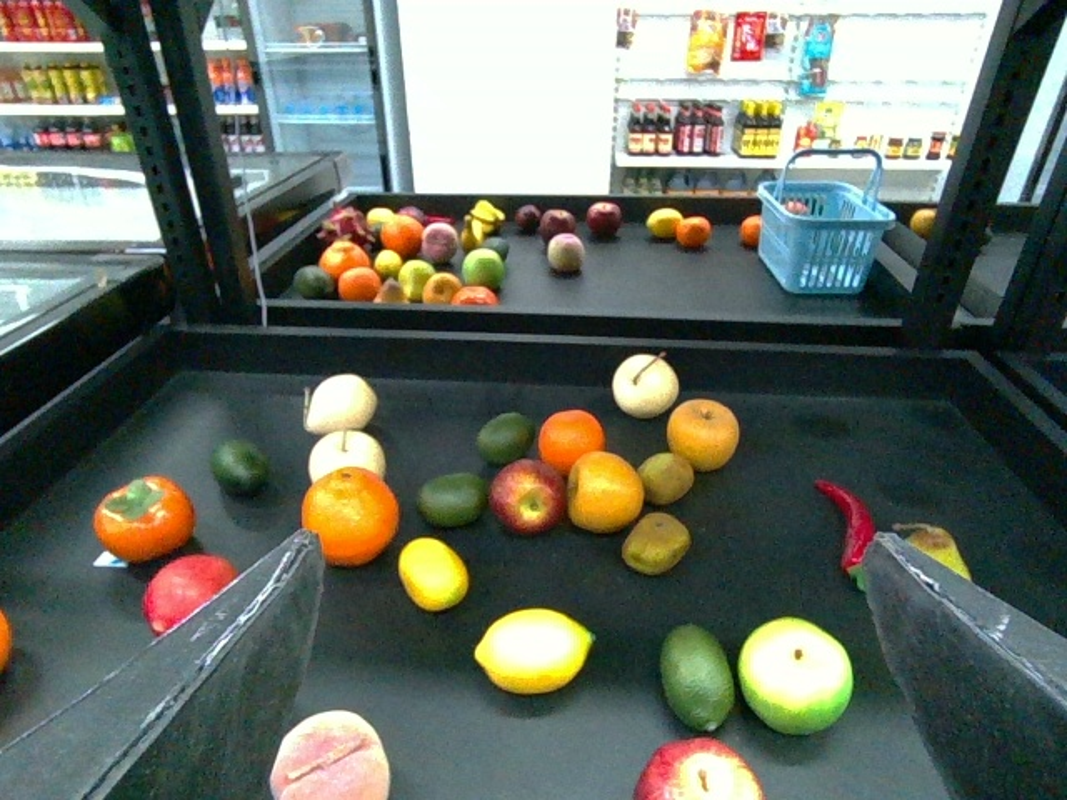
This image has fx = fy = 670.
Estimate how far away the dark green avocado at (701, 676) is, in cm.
53.4
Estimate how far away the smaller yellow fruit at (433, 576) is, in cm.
66.1
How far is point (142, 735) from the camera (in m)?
0.061
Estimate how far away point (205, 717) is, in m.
0.071
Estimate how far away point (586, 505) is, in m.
0.705
